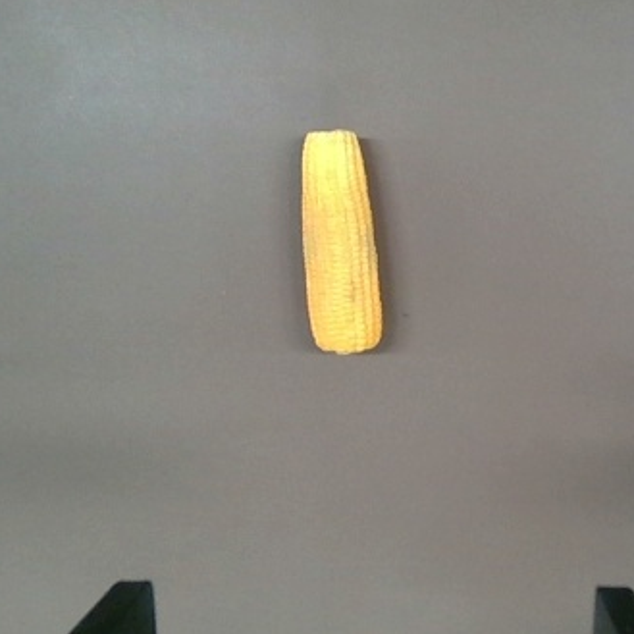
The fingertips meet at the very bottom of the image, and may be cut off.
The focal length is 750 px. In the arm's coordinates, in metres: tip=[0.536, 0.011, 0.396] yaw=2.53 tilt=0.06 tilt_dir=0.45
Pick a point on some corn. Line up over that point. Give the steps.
Corn: at (338, 224)
Going straight down, the gripper lands at: (427, 320)
Error right in the picture ≈ -0.057 m
Error up in the picture ≈ 0.073 m
Picture right, in the arm's axes = (cos(yaw), sin(yaw)) = (cos(2.53), sin(2.53)) = (-0.819, 0.574)
Picture up, in the arm's axes = (-sin(yaw), cos(yaw)) = (-0.574, -0.819)
Move = error right × picture right + error up × picture up = -0.057 × (-0.819, 0.574) + 0.073 × (-0.574, -0.819) = (0.005, -0.093) m
Target = tip + move = (0.536, 0.011) + (0.005, -0.093) = (0.541, -0.082) m
Distance to move = √(0.005² + (-0.093)²) = 0.093 m
Lined up already (within 0.02 m)? 0.093 ≥ 0.02, so no
